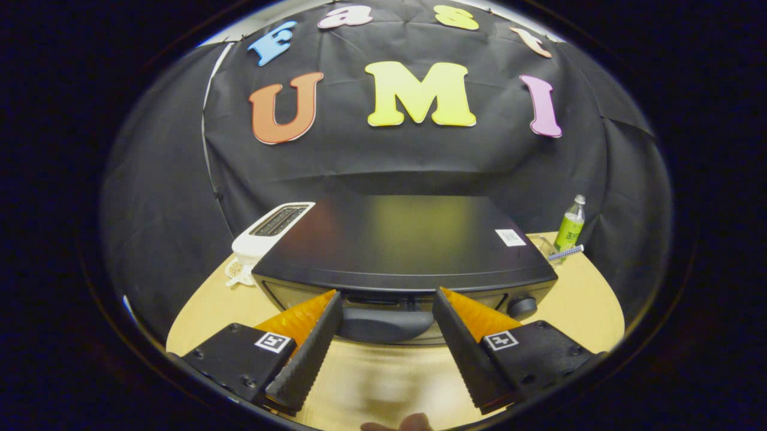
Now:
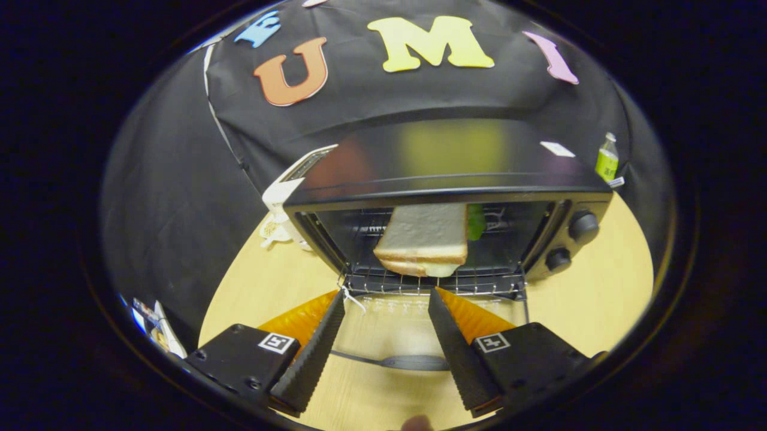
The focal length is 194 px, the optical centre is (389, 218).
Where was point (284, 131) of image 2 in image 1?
[263, 171]
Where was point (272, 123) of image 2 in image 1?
[253, 159]
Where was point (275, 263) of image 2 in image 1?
[238, 304]
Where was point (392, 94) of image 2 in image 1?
[369, 152]
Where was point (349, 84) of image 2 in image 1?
[333, 132]
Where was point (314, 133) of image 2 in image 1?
[290, 180]
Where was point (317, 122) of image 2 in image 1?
[294, 169]
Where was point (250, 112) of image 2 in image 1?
[236, 141]
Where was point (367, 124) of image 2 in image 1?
[340, 180]
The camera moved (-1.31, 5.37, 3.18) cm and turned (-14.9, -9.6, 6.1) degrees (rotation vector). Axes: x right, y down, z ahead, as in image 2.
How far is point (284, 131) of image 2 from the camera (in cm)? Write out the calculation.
Same point in image 1: (263, 171)
Lens distortion: too large to triangulate
Depth ≈ 55.1 cm
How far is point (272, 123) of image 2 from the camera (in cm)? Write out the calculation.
Same point in image 1: (253, 159)
Lens distortion: too large to triangulate
Depth ≈ 52.7 cm
